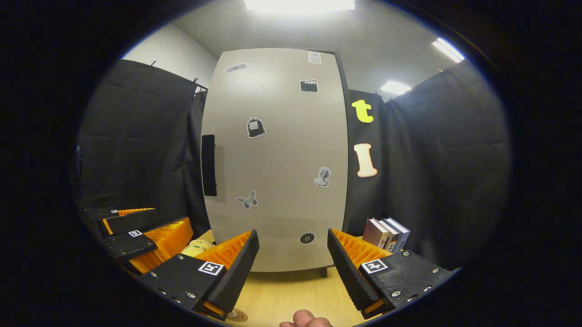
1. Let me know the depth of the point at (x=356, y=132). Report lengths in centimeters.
109.0 cm
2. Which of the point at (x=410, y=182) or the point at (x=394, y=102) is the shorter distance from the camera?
The point at (x=410, y=182)
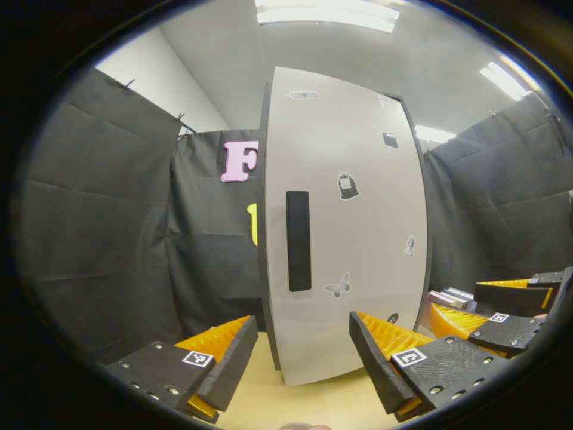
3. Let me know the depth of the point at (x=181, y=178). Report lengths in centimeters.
114.0 cm
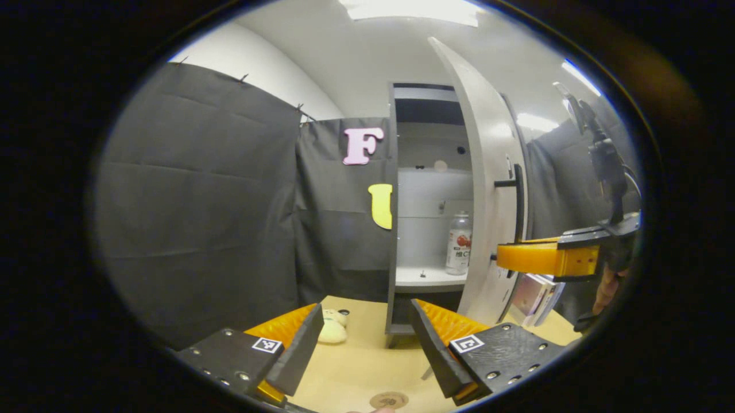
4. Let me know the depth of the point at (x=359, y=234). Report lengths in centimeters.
98.6 cm
